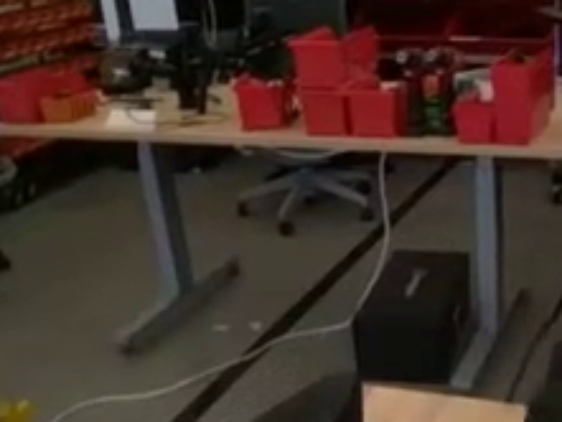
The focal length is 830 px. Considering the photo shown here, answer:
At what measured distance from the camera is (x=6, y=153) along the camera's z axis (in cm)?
488.6

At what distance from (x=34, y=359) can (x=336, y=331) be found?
106.3 cm

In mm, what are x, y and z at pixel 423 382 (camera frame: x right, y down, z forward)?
(455, 548, 2581)

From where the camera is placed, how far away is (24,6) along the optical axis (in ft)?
16.743

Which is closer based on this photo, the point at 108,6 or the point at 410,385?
the point at 410,385

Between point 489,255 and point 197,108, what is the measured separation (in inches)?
42.11

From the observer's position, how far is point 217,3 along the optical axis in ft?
16.985

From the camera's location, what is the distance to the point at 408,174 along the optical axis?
183.35 inches

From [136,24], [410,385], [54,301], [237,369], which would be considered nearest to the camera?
[410,385]

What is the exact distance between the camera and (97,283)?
374.0 centimetres

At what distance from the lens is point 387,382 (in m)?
2.638

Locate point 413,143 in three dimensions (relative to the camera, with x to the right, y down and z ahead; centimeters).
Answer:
(37.1, -18.8, 228.7)

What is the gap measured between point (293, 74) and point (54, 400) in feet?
4.246

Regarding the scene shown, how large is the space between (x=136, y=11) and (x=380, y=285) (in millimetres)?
3505

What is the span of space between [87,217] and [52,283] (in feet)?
2.813

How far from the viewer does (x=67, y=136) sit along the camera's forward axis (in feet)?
9.326

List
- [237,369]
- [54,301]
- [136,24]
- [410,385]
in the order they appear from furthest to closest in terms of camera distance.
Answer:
1. [136,24]
2. [54,301]
3. [237,369]
4. [410,385]

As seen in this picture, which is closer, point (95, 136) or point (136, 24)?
point (95, 136)

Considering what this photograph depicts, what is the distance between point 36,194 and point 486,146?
11.133ft

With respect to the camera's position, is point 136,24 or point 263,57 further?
point 136,24

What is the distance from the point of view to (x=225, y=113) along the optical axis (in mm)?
2755

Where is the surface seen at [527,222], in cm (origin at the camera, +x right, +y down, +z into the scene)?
(115.0, 4.7, 372.9)

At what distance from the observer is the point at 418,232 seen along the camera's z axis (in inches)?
150.35
